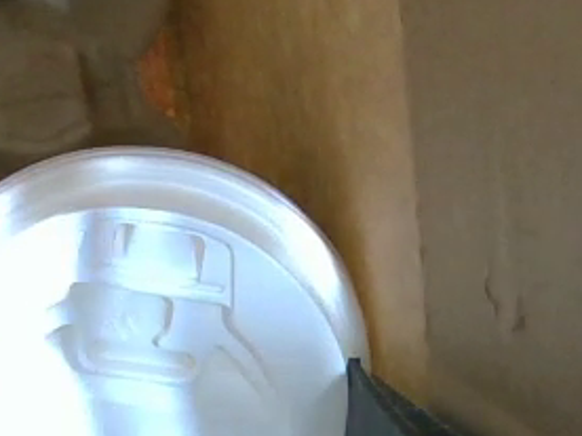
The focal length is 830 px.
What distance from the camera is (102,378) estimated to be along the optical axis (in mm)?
141

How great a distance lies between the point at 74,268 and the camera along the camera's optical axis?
0.136 meters

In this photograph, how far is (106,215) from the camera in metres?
0.134

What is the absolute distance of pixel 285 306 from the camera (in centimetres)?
14.2

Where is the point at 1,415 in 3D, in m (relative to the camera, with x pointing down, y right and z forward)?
(0.035, -0.051, 0.139)

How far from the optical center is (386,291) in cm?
14.0

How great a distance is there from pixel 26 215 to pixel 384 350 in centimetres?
6.5

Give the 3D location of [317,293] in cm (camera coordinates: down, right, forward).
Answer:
(1.3, 0.4, 14.3)

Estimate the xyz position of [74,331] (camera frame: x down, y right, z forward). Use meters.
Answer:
(0.020, -0.037, 0.139)

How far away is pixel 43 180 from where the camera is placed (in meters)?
0.137

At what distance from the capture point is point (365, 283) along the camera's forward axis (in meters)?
0.148

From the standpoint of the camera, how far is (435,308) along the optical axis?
12.7 centimetres

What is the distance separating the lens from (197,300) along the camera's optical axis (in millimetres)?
140

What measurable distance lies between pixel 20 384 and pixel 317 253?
57 mm
